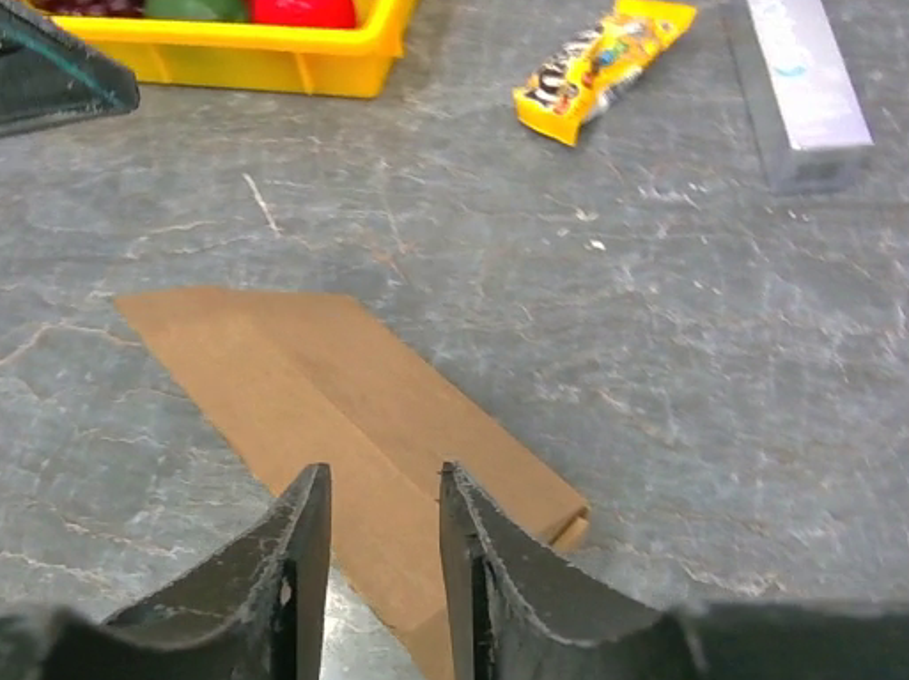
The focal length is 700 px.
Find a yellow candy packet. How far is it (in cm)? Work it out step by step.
Location: (603, 61)
Edges: (579, 36), (630, 85)
Size in pixels = sqrt((630 - 579)^2 + (85 - 36)^2) = 71 px
Actual size: about 4.8 cm
Distance = focal length * actual size / size in pixels = 700 * 4.8 / 71 = 47.3 cm
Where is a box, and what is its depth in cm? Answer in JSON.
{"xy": [812, 133], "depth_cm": 39.5}
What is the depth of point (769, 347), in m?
0.384
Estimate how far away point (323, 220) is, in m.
0.474
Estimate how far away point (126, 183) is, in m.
0.521
